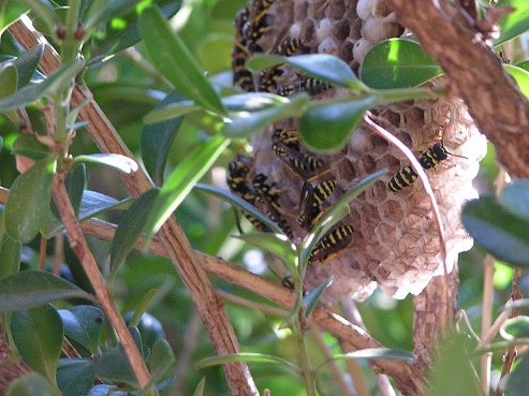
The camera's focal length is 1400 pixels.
camera to the shaded leaf at pixel (27, 291) distance pls

~34 cm.

So how far away from us is the thin twig at pixel (97, 278) in this picture?

~32 cm.

